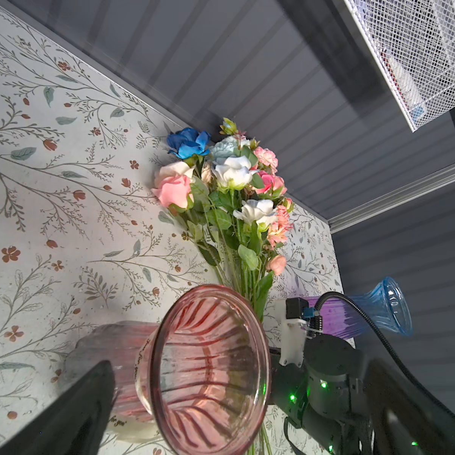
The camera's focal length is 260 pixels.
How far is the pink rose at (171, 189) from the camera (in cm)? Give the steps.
Physical span: about 4.3 cm
Edge pixels: (170, 204), (172, 176)
Span in pixels = sqrt((172 - 170)^2 + (204 - 176)^2) = 28 px
Depth = focal length * physical span / span in pixels = 260 * 4.3 / 28 = 39.9 cm
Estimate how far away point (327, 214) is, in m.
0.958
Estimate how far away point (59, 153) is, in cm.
35.4
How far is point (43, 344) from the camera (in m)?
0.273
